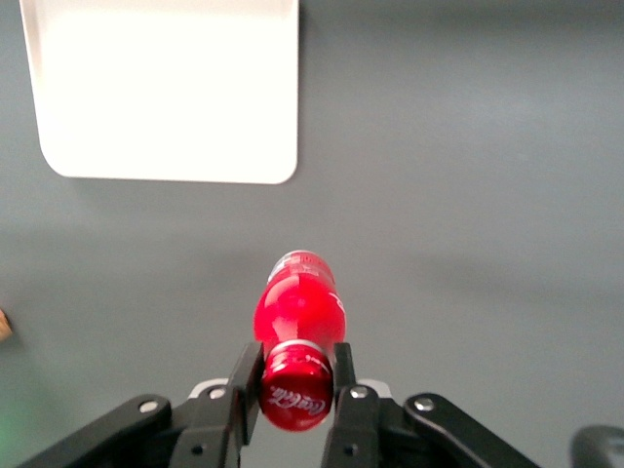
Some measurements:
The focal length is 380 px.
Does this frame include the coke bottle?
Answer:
yes
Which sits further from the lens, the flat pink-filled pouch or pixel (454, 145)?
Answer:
no flat pink-filled pouch in view
